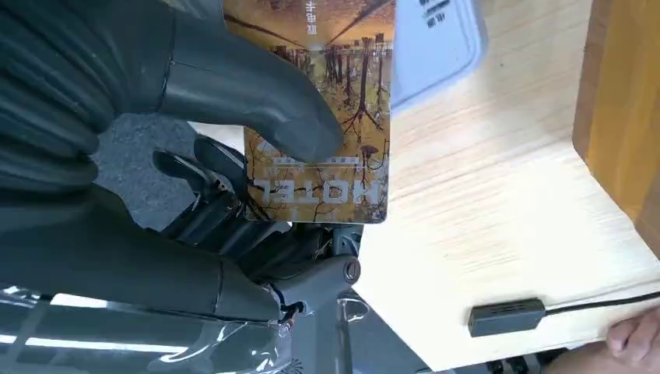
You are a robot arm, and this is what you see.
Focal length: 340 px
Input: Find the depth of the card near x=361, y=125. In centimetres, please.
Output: 12.3cm
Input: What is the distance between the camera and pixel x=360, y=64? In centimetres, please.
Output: 11.7cm
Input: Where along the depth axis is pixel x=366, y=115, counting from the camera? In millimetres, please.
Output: 122mm
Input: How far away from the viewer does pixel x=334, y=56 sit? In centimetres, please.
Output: 11.7cm
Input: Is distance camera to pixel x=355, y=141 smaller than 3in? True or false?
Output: False
